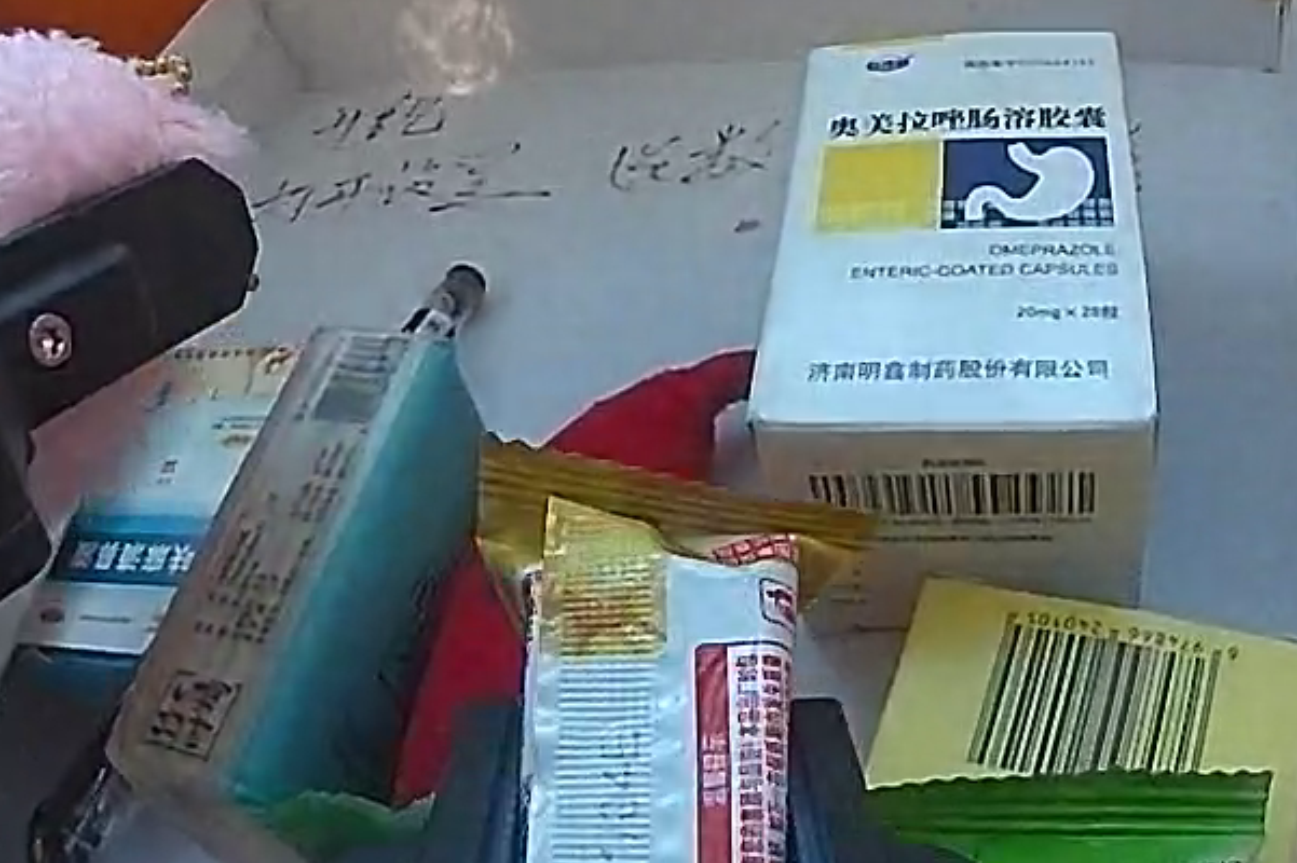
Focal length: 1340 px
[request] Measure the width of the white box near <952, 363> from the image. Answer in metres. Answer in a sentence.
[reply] To fit around the white box near <952, 363>, the fingers should spread 0.050 metres.
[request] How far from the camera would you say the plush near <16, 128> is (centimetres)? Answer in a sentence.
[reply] Relative to the camera, the plush near <16, 128> sits at a depth of 13.4 centimetres.
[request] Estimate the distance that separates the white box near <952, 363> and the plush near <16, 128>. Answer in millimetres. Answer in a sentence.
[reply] The real-world distance between the white box near <952, 363> and the plush near <16, 128> is approximately 114 millimetres.
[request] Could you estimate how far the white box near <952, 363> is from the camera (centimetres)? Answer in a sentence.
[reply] The camera sees the white box near <952, 363> at a depth of 16.2 centimetres.
